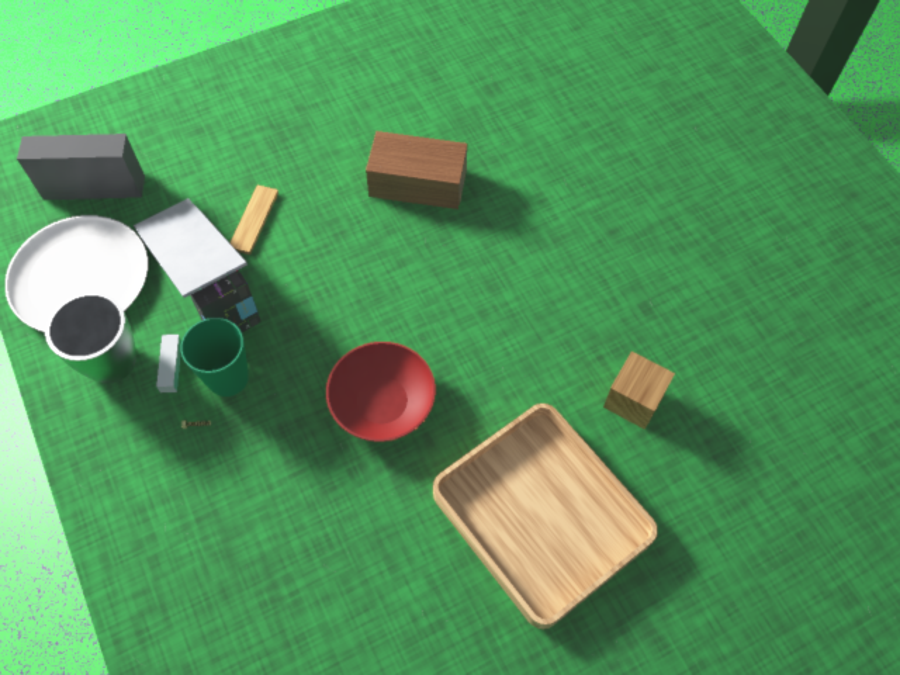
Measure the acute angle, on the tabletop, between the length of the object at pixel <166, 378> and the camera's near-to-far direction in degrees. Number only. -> 4
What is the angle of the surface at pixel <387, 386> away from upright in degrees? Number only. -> 89
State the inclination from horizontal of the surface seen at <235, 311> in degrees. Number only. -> 90
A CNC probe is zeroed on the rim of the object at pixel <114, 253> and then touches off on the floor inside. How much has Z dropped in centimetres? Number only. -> 1.1
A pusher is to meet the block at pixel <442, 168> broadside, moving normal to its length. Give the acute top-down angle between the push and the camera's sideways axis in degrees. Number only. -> 81
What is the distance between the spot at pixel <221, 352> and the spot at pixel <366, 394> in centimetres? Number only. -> 16.9
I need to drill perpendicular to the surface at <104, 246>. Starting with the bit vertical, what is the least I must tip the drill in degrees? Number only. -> 0
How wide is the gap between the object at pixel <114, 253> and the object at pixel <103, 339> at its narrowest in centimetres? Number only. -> 1.2
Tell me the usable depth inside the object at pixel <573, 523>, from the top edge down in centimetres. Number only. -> 2.0
